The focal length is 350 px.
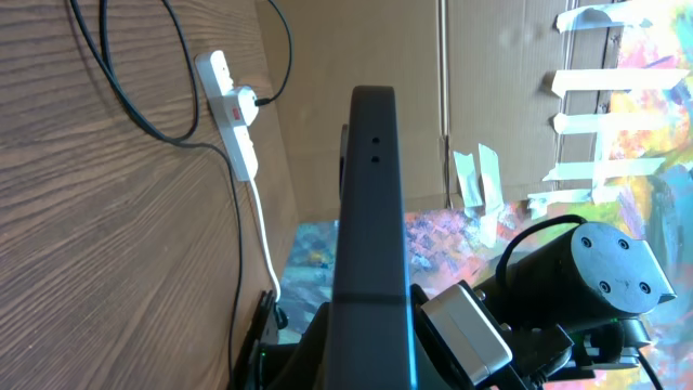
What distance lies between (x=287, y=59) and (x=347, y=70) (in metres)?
0.150

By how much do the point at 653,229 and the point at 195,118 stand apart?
129.8cm

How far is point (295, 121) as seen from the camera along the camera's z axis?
0.926 metres

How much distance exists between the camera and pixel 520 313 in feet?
0.786

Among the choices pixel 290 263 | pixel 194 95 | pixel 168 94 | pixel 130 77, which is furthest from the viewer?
pixel 290 263

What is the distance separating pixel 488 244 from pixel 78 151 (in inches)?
41.23

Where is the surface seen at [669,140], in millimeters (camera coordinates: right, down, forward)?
(890, -153, 961)

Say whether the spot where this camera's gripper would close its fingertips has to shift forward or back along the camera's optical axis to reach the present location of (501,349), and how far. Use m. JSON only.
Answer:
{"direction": "forward", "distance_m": 0.068}

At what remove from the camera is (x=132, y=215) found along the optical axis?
0.328m

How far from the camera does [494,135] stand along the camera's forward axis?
94.5cm

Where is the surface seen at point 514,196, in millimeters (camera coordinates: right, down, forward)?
(484, 3, 1014)

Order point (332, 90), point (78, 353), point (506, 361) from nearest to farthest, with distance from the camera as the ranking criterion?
1. point (506, 361)
2. point (78, 353)
3. point (332, 90)

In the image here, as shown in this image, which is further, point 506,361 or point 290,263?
point 290,263

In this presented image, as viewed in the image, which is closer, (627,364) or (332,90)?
(627,364)

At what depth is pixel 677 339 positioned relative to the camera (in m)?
1.204

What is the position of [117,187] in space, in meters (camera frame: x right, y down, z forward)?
(-0.206, -0.007, 0.313)

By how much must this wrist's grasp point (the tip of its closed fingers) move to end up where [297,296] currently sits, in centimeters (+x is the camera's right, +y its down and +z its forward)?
(-16.0, 28.7, 102.9)

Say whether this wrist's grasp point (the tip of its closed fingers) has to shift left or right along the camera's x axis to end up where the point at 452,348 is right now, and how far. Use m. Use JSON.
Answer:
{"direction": "right", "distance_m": 0.050}

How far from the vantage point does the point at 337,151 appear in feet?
3.142

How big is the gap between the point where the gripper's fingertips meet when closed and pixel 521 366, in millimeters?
123

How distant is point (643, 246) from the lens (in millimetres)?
218

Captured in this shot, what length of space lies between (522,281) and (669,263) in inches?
49.53

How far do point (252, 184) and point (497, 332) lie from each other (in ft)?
1.729

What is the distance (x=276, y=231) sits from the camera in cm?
78.7

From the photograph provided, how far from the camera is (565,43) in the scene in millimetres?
863

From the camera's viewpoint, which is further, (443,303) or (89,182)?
(89,182)

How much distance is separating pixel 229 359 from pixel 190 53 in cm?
42.2
